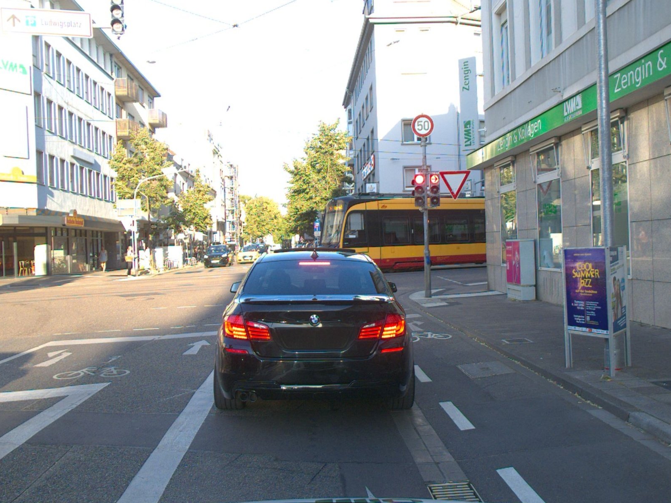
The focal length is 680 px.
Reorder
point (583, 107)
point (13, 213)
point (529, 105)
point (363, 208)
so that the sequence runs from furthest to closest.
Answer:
point (13, 213) > point (363, 208) > point (529, 105) > point (583, 107)

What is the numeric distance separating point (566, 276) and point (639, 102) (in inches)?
177

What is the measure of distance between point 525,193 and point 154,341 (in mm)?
9185

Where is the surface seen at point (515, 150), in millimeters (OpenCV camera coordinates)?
(4120, -2210, 15542)

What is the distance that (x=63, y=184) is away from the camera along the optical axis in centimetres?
4117

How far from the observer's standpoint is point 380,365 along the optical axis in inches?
218

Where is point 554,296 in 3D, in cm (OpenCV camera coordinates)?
(458, 90, 1421)

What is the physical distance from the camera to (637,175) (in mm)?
10578

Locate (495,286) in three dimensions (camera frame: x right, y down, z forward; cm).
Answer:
(434, 92, 1837)

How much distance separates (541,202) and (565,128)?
2.64 meters

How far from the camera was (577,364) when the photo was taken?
742 centimetres

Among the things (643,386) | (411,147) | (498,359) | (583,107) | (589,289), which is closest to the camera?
(643,386)

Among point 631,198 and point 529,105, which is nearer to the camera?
point 631,198

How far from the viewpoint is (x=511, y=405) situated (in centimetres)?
634

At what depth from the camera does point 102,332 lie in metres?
12.3

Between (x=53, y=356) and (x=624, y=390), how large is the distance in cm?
758

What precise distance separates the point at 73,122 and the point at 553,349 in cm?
4047

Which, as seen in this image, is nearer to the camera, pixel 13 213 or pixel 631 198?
pixel 631 198

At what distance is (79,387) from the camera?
24.7 feet

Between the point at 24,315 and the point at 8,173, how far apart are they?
21.6m

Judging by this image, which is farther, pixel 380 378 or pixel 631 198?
pixel 631 198

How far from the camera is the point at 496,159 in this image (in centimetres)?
1719

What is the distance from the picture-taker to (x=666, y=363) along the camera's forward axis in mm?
7367
